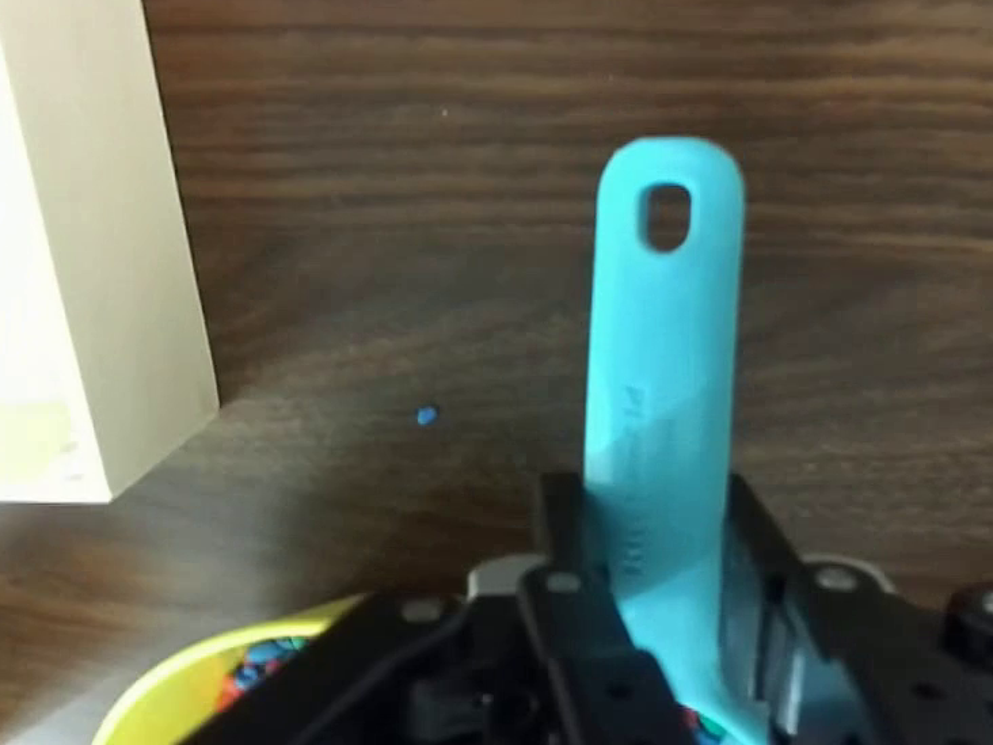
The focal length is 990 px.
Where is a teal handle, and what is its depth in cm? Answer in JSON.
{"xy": [666, 354], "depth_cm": 15.2}
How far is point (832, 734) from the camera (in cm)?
10.7
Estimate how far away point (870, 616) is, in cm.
11.8
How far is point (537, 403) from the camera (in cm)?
27.3
